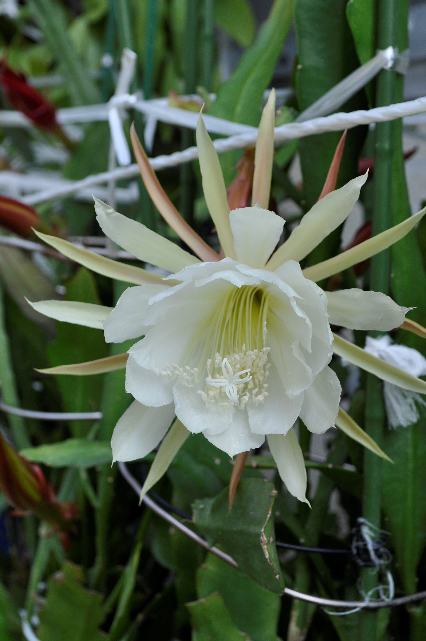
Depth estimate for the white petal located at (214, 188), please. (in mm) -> Estimated at 281 mm.
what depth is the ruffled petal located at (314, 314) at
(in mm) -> 259 mm.
